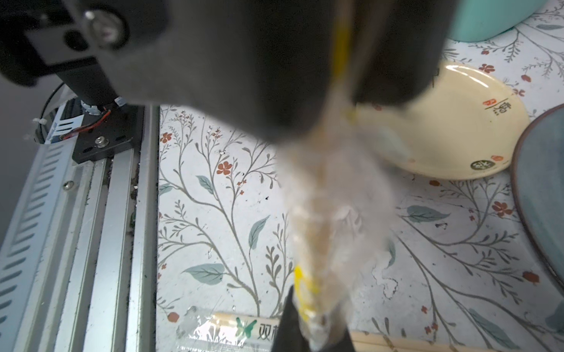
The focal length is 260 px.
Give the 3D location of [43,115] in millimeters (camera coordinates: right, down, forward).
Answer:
(-320, -79, 385)

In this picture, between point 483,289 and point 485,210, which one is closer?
point 483,289

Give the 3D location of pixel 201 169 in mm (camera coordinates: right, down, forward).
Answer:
(-80, -7, 273)

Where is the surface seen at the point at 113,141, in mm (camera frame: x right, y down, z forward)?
(-185, -37, 310)

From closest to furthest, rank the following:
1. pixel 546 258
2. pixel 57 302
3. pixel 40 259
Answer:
pixel 546 258
pixel 57 302
pixel 40 259

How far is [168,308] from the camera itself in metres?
0.206

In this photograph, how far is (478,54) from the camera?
0.281 metres

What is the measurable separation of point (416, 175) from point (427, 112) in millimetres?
76

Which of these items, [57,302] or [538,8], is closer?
[57,302]

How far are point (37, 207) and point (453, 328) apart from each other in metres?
0.378

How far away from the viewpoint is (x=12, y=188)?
0.315 metres

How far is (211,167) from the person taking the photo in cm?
27.2

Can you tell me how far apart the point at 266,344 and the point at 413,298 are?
102 mm

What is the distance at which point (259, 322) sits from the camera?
0.608 feet

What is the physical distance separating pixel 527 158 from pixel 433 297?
12.2 cm

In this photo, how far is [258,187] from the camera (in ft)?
0.807

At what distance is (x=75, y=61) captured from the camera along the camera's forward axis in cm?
8.4

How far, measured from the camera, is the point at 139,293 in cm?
21.8

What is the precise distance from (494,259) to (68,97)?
533 mm

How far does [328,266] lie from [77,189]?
1.024ft

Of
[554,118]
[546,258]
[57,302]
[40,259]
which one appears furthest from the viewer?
[40,259]

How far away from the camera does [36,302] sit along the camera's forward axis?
0.761ft

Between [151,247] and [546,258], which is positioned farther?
[151,247]
